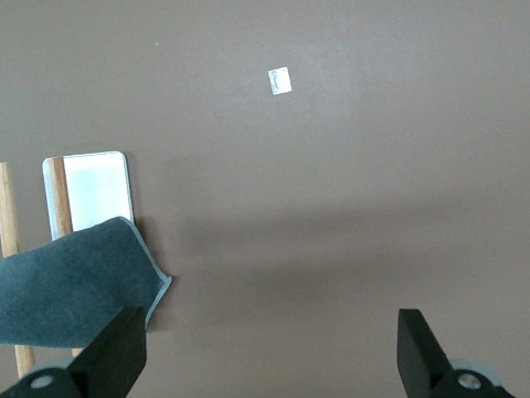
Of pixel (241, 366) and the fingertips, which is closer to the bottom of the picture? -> Pixel (241, 366) is closer to the bottom edge than the fingertips.
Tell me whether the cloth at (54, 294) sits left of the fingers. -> yes
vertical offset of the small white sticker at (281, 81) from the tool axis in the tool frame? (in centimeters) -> Shift 12.0 cm up.
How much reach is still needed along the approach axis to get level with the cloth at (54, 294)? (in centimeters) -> About 24.8 cm, forward only.
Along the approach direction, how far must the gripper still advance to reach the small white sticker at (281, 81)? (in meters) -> 0.375 m in the pointing direction.
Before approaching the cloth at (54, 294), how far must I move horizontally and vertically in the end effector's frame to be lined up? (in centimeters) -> Move the gripper 23.4 cm left and 9.9 cm down.
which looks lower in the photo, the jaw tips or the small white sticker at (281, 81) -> In the photo, the jaw tips appear lower than the small white sticker at (281, 81).
